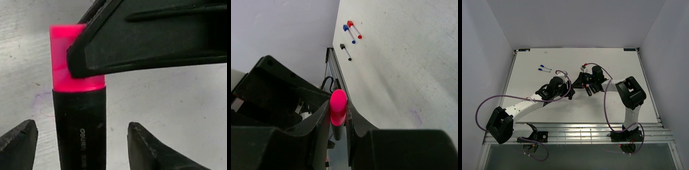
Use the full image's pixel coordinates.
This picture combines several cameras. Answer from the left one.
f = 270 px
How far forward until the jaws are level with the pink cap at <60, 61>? Roughly 13 mm.
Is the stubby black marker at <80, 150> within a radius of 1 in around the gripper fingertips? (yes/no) Yes.
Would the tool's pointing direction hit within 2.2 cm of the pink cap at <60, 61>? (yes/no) No.
